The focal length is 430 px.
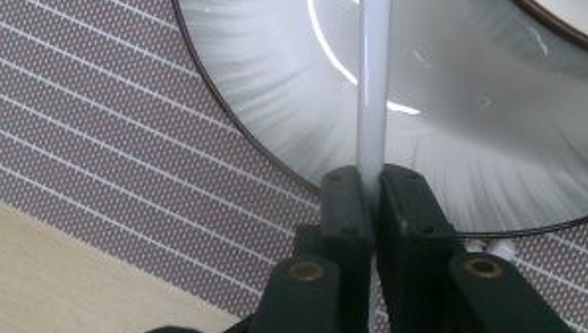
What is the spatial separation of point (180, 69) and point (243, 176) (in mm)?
46

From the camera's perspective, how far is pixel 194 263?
0.166 m

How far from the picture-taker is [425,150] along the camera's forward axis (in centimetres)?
13.9

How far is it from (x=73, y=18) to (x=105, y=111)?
0.037 m

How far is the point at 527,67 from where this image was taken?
13.4 cm

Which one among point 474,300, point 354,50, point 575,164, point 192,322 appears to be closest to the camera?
point 474,300

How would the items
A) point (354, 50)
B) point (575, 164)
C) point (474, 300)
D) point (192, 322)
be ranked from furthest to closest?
point (192, 322) > point (354, 50) > point (575, 164) > point (474, 300)

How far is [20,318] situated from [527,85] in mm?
210

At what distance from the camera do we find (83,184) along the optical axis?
0.563ft

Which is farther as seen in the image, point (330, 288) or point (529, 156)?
point (529, 156)

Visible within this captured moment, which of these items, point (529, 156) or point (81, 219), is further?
point (81, 219)

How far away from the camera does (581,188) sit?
11.9cm

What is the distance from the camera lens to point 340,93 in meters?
0.145

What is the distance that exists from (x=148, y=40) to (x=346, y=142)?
8.5 cm

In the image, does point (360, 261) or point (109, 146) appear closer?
point (360, 261)

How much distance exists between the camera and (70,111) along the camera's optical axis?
0.171 meters

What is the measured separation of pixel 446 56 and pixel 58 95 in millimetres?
145

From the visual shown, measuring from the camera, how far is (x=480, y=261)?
0.068 metres

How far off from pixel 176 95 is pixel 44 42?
2.22 inches

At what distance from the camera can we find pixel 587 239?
14.1 centimetres

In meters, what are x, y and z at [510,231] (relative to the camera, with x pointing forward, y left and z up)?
(0.114, -0.060, -0.018)

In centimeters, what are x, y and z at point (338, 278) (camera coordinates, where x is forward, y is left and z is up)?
(6.7, -0.7, -1.8)

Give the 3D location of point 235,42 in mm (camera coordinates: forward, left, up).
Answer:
(138, 18, 39)
